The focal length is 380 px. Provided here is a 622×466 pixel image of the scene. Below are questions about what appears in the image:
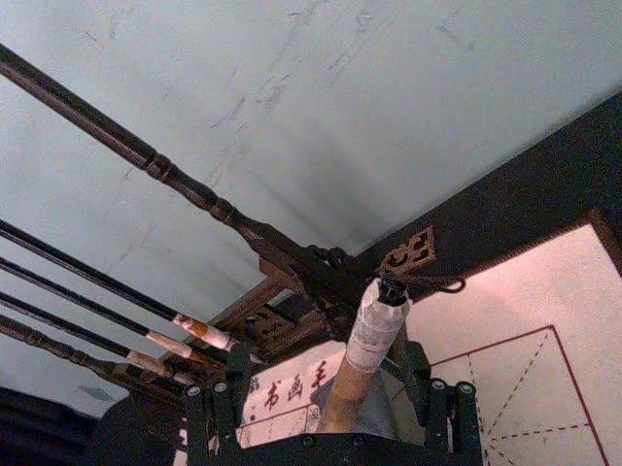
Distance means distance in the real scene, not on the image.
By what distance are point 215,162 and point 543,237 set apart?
0.259m

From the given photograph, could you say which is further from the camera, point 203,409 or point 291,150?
point 291,150

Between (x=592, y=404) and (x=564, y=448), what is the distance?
0.024 m

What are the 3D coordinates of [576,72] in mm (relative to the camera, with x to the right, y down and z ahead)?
(179, -108, 253)

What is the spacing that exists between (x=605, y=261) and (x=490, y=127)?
131 mm

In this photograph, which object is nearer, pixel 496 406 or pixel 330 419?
pixel 330 419

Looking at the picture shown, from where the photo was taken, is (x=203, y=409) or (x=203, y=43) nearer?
(x=203, y=409)

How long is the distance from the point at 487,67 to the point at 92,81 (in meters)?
0.291

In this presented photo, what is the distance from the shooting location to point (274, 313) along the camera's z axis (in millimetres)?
282

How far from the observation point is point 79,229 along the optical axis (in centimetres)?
42.3

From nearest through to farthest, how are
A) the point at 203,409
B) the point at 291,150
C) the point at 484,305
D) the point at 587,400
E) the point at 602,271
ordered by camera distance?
1. the point at 203,409
2. the point at 587,400
3. the point at 602,271
4. the point at 484,305
5. the point at 291,150

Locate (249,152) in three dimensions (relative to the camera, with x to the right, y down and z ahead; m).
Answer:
(-0.051, -0.069, 0.327)

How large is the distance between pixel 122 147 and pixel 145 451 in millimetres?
525

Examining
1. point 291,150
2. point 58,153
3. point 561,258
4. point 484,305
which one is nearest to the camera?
point 561,258

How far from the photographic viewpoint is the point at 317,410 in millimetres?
311

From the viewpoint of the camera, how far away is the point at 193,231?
40.5cm

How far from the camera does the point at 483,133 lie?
291 mm

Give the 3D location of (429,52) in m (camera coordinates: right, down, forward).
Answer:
(0.081, -0.121, 0.255)

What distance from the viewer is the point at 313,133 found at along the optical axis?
308mm

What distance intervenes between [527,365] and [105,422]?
2.856ft

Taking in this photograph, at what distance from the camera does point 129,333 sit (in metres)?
0.581

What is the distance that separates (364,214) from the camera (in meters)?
0.361

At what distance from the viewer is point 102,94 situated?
30.2cm
